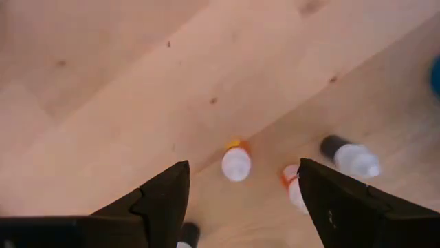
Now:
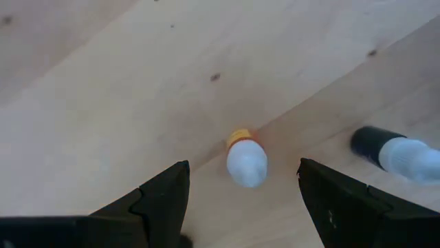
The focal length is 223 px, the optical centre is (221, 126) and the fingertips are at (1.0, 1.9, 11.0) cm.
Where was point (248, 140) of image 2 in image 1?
[237, 148]
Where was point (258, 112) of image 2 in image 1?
[246, 126]
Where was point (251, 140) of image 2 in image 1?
[240, 148]
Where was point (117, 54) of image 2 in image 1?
[140, 85]
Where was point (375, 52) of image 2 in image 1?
[335, 78]
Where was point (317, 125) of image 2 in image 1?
[293, 135]
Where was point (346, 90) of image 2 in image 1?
[315, 108]
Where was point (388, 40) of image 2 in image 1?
[346, 68]
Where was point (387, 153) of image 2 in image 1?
[338, 156]
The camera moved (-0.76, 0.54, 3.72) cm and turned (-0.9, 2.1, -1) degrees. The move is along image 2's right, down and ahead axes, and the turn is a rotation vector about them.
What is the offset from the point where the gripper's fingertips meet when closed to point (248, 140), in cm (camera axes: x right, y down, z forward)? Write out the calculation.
Same point in image 1: (237, 148)
Lens distortion: small
Corrected for the turn = (237, 148) rotated by (0.9, -2.1, 1) degrees = (228, 145)
Disparity in x = 228 - 248 = -20 px
Pixels from centre = 228 - 221 = 7 px
Depth = (focal length · move right - pixels from centre · move ahead) / disparity = (223 · (-0.76) - 7 · 3.72) / (-20) = (-169.48 - 26.04) / (-20) = -195.52 / (-20) = 9.8 cm
Right of the camera = (x - centre x) · depth / focal length = (248 - 221) · 9.8 / 223 = 1.2 cm
Down from the camera = (y - centre y) · depth / focal length = (140 - 126) · 9.8 / 223 = 0.6 cm
Offset = (right, down, depth) - fingertips = (1.2, 0.6, 9.8) - (1.0, 1.9, 11.0) = (0.2, -1.3, -1.2) cm
Between the fingers? maybe
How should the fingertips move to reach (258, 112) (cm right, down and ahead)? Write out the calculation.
Same point in image 1: (246, 126)
Lens distortion: small
Corrected for the turn = (246, 126) rotated by (0.9, -2.1, 1) degrees = (238, 123)
Disparity in x = 238 - 258 = -20 px
Pixels from centre = 238 - 221 = 17 px
Depth = (focal length · move right - pixels from centre · move ahead) / disparity = (223 · (-0.76) - 17 · 3.72) / (-20) = (-169.48 - 63.24) / (-20) = -232.72 / (-20) = 11.6 cm
Right of the camera = (x - centre x) · depth / focal length = (258 - 221) · 11.6 / 223 = 1.9 cm
Down from the camera = (y - centre y) · depth / focal length = (112 - 126) · 11.6 / 223 = -0.7 cm
Offset = (right, down, depth) - fingertips = (1.9, -0.7, 11.6) - (1.0, 1.9, 11.0) = (0.9, -2.6, 0.6) cm
Between the fingers? no
